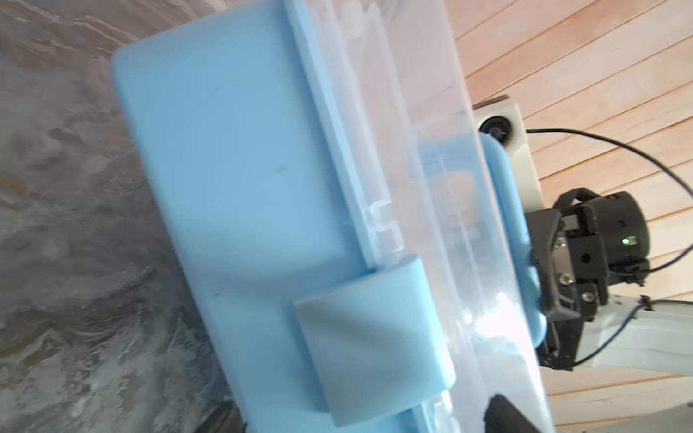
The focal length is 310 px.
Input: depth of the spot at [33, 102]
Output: 6.9 inches
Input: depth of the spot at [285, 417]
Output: 4.1 inches
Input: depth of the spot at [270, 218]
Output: 3.9 inches
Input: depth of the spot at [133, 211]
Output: 7.7 inches
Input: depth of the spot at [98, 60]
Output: 8.5 inches
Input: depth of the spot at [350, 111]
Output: 4.0 inches
